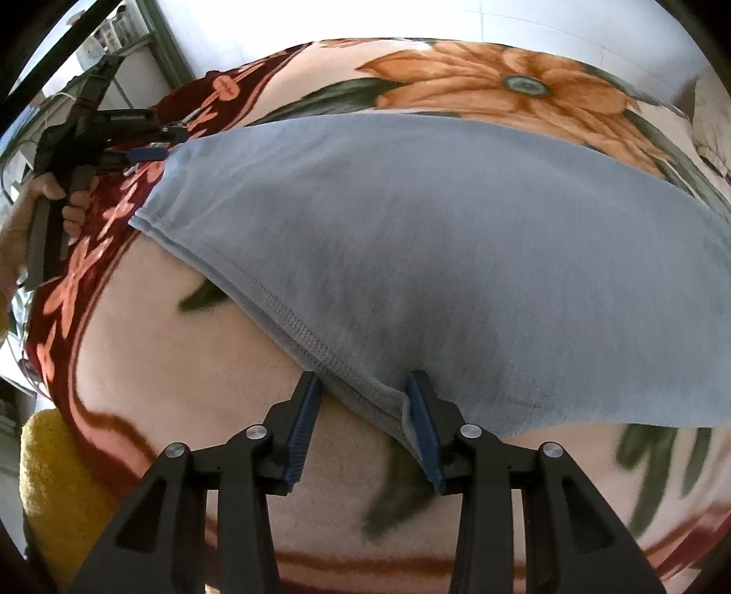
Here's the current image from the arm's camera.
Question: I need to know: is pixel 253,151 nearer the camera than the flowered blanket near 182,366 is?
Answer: No

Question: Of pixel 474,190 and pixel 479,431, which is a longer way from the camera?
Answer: Pixel 474,190 is further away.

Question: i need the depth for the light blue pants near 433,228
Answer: 13.6 cm, roughly.

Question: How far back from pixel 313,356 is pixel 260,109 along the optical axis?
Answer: Estimated 20.5 cm.

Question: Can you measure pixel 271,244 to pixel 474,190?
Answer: About 12.1 cm, straight-line.

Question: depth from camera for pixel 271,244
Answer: The camera is 15.3 cm from pixel 271,244.

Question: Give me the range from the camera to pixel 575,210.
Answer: 12.4 cm from the camera.

